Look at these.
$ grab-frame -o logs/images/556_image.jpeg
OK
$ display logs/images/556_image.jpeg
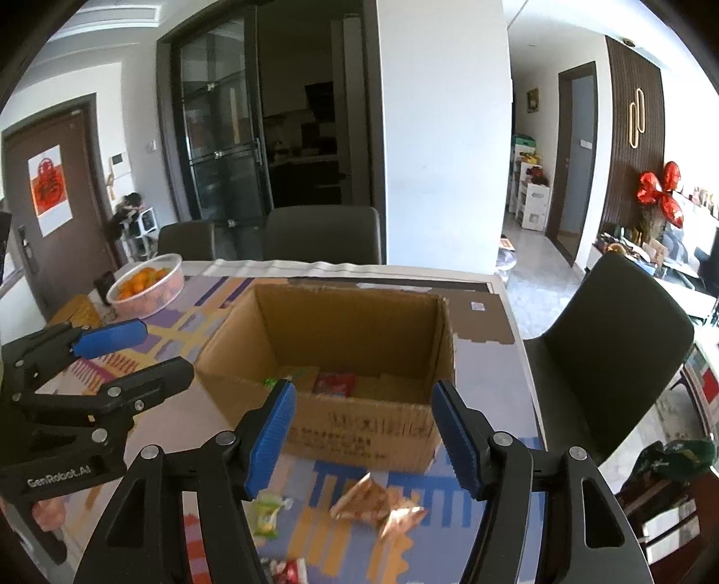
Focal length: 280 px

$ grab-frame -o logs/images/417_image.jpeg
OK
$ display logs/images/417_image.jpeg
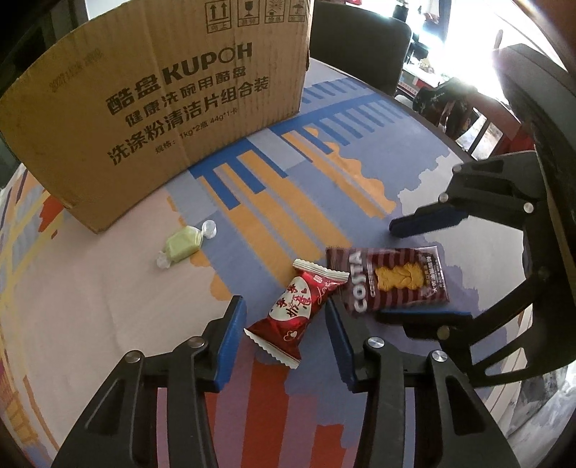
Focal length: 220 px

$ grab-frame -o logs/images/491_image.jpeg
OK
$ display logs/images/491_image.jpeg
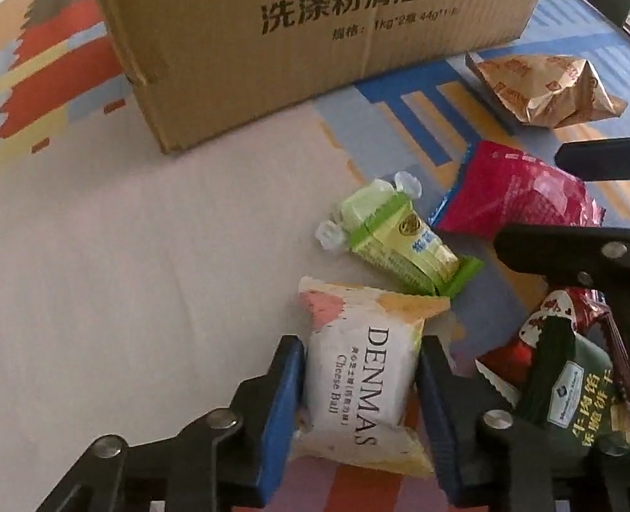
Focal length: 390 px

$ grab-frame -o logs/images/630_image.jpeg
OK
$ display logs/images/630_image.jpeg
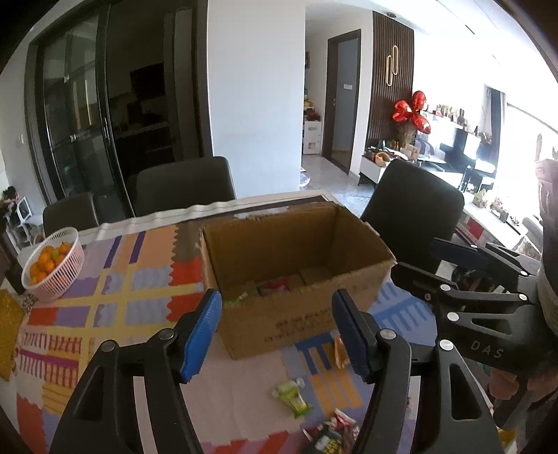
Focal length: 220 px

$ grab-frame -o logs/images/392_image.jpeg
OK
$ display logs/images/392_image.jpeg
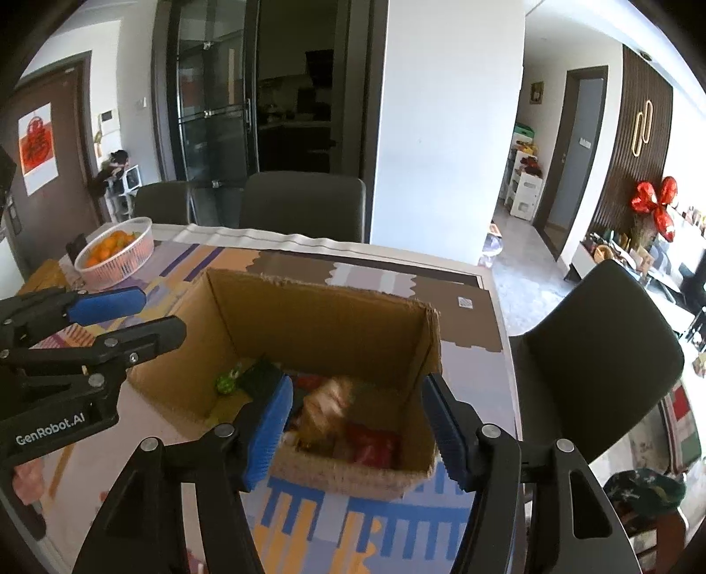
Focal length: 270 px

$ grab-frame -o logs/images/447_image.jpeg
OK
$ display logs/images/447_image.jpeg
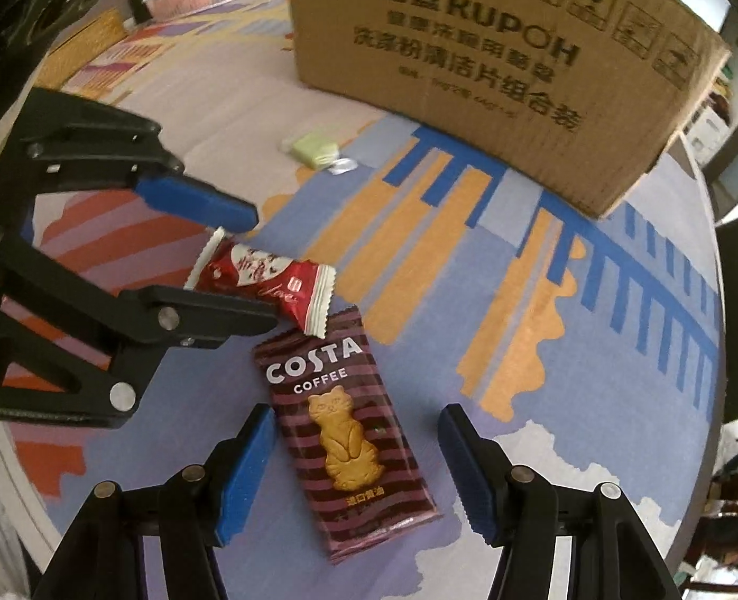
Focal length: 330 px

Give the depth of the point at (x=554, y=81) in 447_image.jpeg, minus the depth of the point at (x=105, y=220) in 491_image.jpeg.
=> -43 mm
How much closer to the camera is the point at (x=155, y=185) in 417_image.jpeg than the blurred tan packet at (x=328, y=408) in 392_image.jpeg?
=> 99 mm
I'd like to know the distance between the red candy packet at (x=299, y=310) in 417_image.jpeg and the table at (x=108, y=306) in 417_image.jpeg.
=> About 139 mm
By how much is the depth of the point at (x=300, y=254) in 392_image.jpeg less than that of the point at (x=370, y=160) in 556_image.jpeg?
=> 698 mm
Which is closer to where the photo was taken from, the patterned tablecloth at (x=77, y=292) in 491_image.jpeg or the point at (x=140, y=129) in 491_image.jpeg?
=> The patterned tablecloth at (x=77, y=292) in 491_image.jpeg
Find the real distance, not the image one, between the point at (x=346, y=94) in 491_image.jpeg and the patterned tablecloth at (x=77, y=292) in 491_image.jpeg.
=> About 154 mm
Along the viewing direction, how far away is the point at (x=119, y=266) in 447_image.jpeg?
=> About 143 mm
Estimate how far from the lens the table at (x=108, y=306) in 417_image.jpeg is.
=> About 121 mm
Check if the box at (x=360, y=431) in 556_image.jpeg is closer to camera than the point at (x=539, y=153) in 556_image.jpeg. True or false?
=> True
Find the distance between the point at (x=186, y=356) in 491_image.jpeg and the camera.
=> About 132 mm
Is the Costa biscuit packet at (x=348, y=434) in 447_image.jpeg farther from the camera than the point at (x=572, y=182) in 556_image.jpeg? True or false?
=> False
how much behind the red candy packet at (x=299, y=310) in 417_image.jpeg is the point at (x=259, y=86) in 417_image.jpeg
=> About 34 mm
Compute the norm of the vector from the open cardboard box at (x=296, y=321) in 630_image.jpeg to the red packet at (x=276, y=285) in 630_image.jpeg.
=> About 138 mm
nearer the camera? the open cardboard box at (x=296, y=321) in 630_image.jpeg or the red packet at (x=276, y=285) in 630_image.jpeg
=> The open cardboard box
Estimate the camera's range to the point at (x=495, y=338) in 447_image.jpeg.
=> About 134 mm
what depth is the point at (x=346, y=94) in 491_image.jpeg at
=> About 181 mm
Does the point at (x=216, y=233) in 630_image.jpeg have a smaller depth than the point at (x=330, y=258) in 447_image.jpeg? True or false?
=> False
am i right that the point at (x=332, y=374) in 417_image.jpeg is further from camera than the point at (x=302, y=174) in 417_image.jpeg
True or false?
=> False
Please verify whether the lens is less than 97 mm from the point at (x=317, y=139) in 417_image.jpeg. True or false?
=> False
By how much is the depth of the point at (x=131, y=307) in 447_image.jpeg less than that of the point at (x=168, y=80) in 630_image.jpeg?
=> 984 mm
